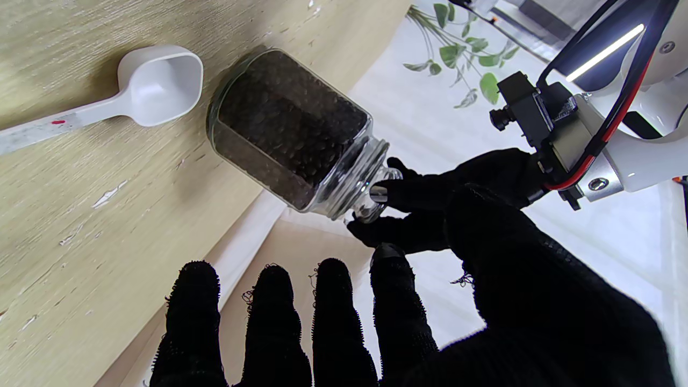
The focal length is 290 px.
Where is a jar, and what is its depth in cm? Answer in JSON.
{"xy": [290, 130], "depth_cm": 24.1}
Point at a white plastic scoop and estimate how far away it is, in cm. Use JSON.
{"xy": [161, 69], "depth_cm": 16.0}
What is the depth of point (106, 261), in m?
0.257
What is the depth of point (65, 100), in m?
0.138
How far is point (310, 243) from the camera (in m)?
0.607
